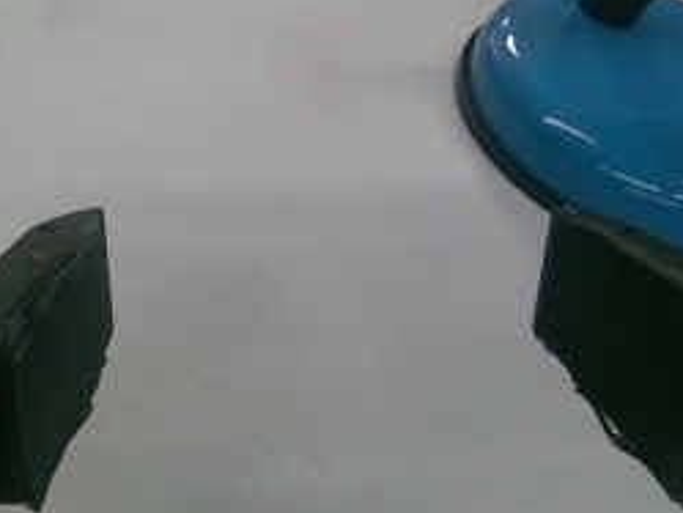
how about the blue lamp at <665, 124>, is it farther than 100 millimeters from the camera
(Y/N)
Y.
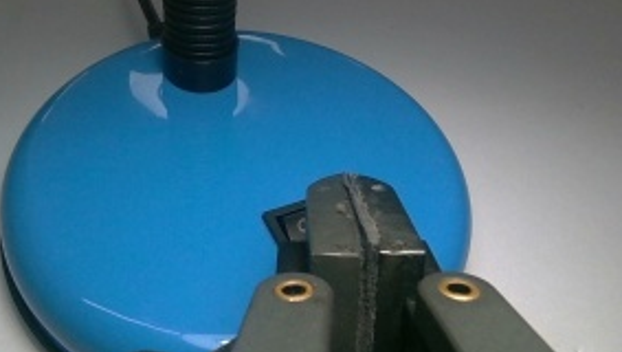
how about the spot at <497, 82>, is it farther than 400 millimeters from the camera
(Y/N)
N.
